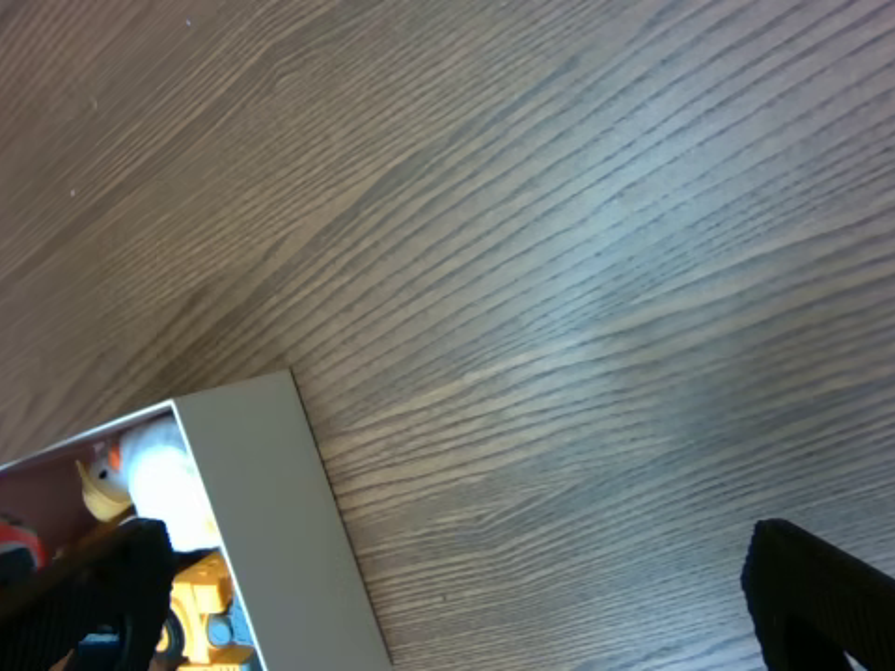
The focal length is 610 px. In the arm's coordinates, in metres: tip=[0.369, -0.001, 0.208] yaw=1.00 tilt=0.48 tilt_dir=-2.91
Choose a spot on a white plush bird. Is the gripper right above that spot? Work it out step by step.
White plush bird: pixel (142, 474)
Going straight down, the gripper lands at: (607, 361)
Gap right in the picture ≈ -0.241 m
Gap up in the picture ≈ -0.068 m
Picture right, in the arm's axes = (cos(yaw), sin(yaw)) = (cos(1.00), sin(1.00)) = (0.540, 0.841)
Picture up, in the arm's axes = (-sin(yaw), cos(yaw)) = (-0.841, 0.540)
Move = gap right * picture right + gap up * picture up = -0.241 * (0.540, 0.841) + (-0.068) * (-0.841, 0.540) = (-0.073, -0.239) m
Goal = tip + move = (0.369, -0.001) + (-0.073, -0.239) = (0.296, -0.240) m
Length of the move = sqrt((-0.073)^2 + (-0.239)^2) = 0.250 m
Lined up (within 0.02 m)? 0.250 >= 0.02, so no
